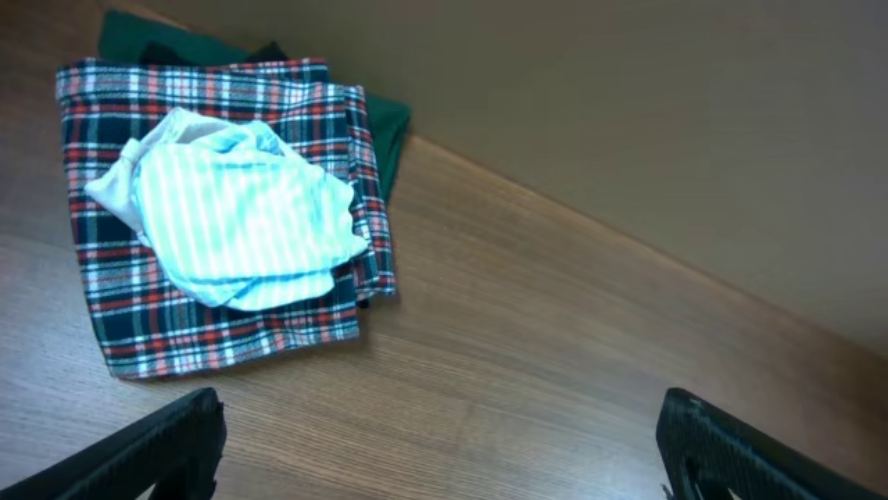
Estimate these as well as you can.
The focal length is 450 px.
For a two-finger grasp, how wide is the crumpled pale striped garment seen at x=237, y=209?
18 cm
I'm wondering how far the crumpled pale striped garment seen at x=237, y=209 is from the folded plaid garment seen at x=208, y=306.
7 cm
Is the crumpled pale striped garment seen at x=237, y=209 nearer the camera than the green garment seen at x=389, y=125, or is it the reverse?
the crumpled pale striped garment
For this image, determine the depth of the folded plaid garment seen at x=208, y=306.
32 cm
